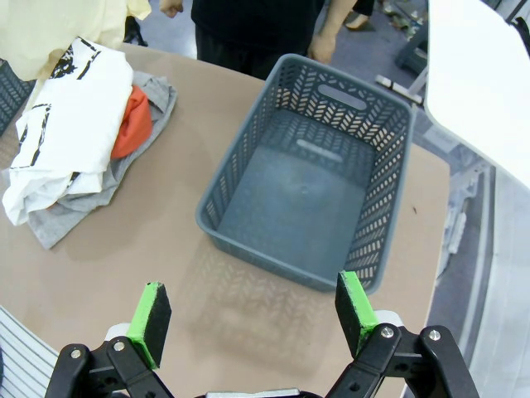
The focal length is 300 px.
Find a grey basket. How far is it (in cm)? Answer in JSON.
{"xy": [301, 199], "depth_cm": 47.2}
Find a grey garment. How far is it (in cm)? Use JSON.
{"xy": [50, 225], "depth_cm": 40.0}
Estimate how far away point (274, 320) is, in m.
0.408
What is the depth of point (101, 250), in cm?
41.2
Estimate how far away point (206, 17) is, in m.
0.644
